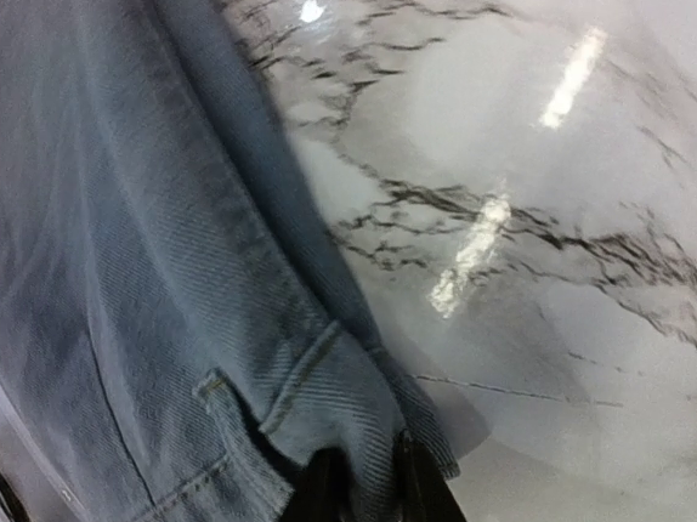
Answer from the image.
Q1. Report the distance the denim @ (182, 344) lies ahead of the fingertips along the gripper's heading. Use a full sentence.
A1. To be level with the denim @ (182, 344), the gripper must still advance 43 millimetres.

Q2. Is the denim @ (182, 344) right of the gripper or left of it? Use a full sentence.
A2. The denim @ (182, 344) is positioned to the gripper's left.

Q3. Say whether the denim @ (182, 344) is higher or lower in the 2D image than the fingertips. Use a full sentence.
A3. In the 2D image, the denim @ (182, 344) appears higher than the fingertips.

